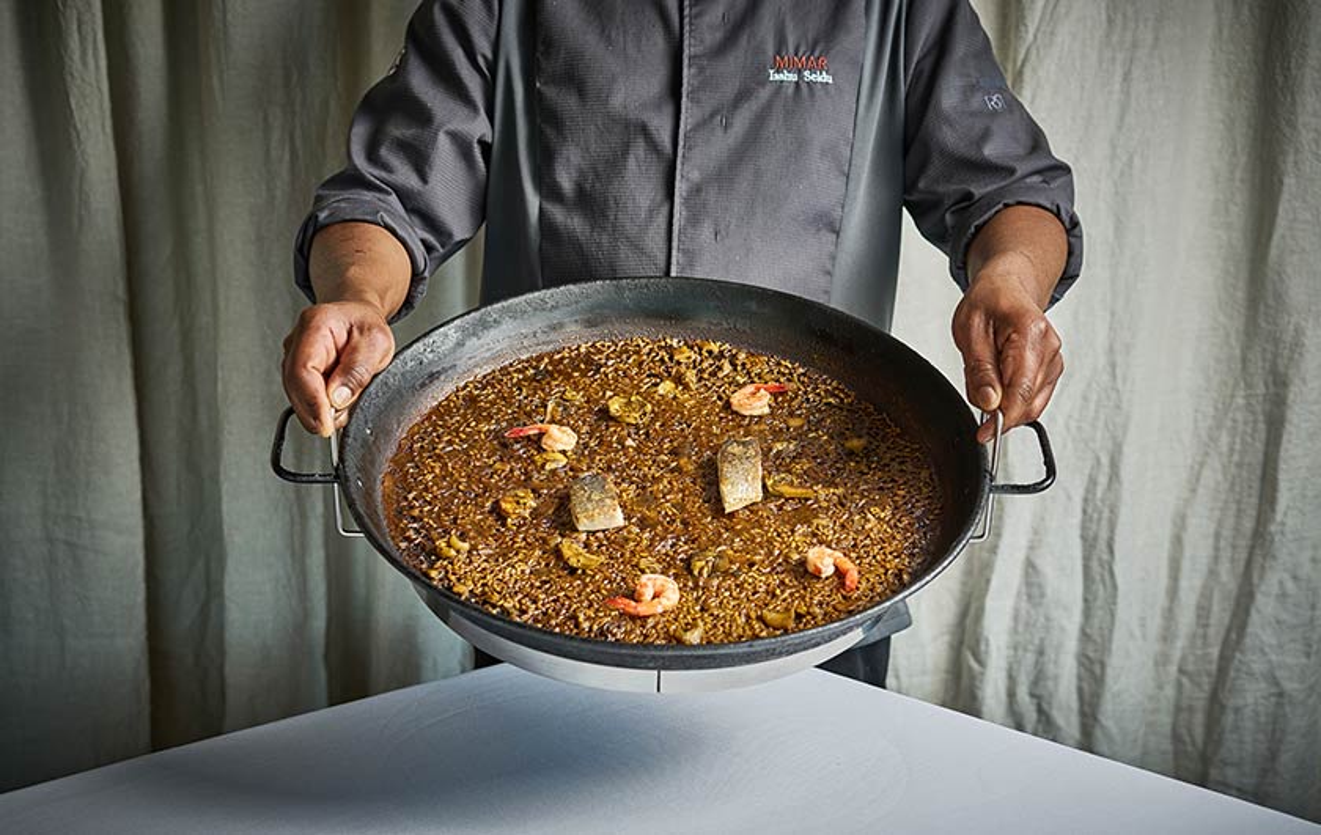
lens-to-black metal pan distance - 1.36 metres
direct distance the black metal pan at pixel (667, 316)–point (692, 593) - 0.28 metres
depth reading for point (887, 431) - 1.29 metres
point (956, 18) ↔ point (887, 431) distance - 0.41 metres
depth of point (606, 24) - 1.50 metres
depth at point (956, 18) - 1.50 metres
